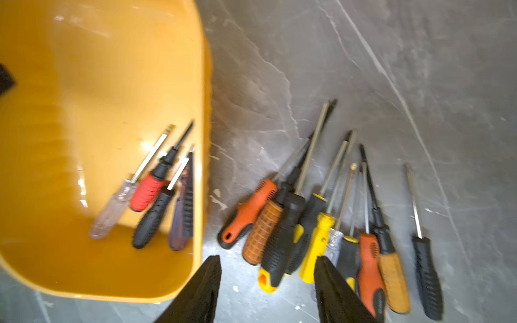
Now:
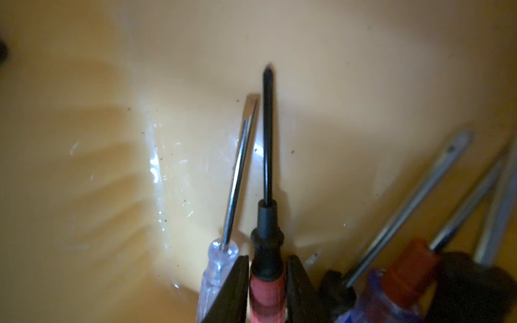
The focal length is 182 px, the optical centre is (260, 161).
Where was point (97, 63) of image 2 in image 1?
[52, 95]
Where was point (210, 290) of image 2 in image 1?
[111, 206]
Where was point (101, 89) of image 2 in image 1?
[53, 105]
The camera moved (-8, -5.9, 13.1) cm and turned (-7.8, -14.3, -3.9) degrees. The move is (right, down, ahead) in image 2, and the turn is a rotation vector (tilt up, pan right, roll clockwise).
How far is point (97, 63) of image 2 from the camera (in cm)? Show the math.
Same point in image 1: (52, 95)
Lens distortion: small, but non-square pixels can throw off triangulation
Depth ≈ 6.8 cm
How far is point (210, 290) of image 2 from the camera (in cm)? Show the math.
Same point in image 1: (111, 206)
Lens distortion: small, but non-square pixels can throw off triangulation
Depth ≈ 9.8 cm
